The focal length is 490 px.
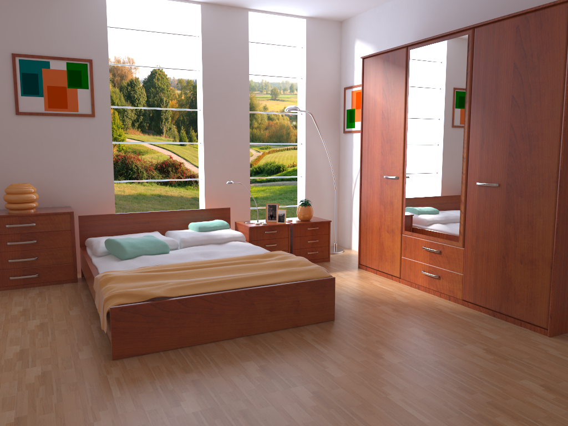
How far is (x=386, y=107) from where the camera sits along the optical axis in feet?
14.0

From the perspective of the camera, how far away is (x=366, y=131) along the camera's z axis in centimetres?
455

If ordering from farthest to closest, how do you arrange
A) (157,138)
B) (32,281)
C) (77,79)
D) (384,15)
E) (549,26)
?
1. (157,138)
2. (384,15)
3. (77,79)
4. (32,281)
5. (549,26)

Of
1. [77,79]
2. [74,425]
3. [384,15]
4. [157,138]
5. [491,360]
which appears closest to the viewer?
[74,425]

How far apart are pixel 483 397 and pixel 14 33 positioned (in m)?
4.44

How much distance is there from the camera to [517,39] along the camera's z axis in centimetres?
309

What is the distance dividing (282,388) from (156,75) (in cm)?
547

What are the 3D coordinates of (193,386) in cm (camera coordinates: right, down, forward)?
(-44, 84, 238)

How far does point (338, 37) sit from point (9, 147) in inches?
141

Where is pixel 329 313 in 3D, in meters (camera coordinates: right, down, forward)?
(0.30, 0.67, 3.28)

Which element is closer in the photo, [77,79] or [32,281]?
[32,281]

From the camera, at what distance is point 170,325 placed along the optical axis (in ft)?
9.17

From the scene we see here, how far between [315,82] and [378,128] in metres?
1.44

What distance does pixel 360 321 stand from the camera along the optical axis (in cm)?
328

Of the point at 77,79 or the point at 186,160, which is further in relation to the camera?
the point at 186,160

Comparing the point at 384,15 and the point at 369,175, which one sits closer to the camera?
the point at 369,175

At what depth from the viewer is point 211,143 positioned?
508cm

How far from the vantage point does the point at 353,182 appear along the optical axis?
5575mm

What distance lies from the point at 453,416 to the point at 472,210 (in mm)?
1749

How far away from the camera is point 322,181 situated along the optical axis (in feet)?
18.8

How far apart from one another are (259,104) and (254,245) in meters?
3.55

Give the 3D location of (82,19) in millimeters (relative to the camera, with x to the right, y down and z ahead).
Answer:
(-1808, -1738, 4411)

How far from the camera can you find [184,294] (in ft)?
9.35
